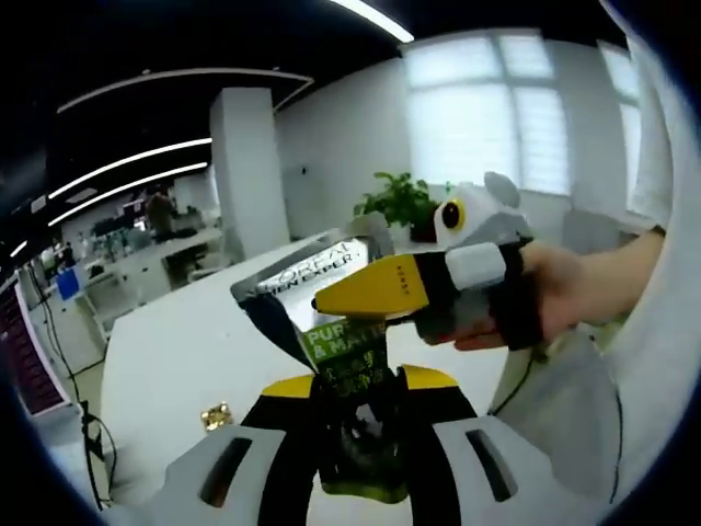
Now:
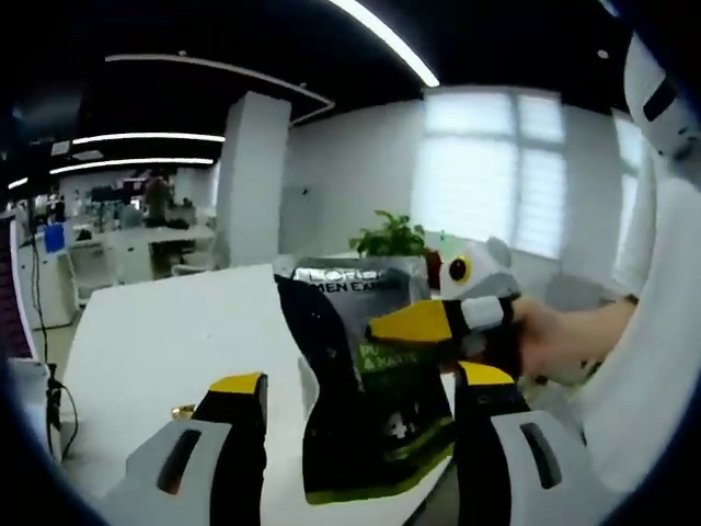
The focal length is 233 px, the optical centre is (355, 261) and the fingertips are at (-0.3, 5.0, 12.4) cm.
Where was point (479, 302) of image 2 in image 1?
[469, 253]
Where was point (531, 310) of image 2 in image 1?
[546, 257]
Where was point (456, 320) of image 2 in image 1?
[438, 280]
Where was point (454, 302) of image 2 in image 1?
[434, 256]
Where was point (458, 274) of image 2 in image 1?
[452, 221]
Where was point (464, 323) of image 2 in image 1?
[451, 283]
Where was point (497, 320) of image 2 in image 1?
[498, 275]
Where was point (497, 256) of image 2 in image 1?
[497, 194]
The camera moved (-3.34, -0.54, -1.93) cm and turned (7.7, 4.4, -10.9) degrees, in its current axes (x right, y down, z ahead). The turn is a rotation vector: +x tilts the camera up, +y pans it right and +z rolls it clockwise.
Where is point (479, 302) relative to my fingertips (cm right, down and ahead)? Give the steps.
Match in image 1: (469, 253)
Lens distortion: too large to triangulate
Depth by eye: about 14.2 cm
Right of the camera: about 8.5 cm
Down from the camera: about 2.9 cm
Offset = (right, down, depth) - fingertips = (8.5, 2.9, 14.2) - (-0.3, 5.0, 12.4) = (8.8, -2.1, 1.8) cm
Between the fingers? no
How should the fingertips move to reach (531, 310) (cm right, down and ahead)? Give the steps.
Match in image 1: (546, 257)
Lens distortion: too large to triangulate
Depth by eye: about 16.9 cm
Right of the camera: about 16.7 cm
Down from the camera: about 4.7 cm
Offset = (right, down, depth) - fingertips = (16.7, 4.7, 16.9) - (-0.3, 5.0, 12.4) = (17.0, -0.3, 4.5) cm
Between the fingers? no
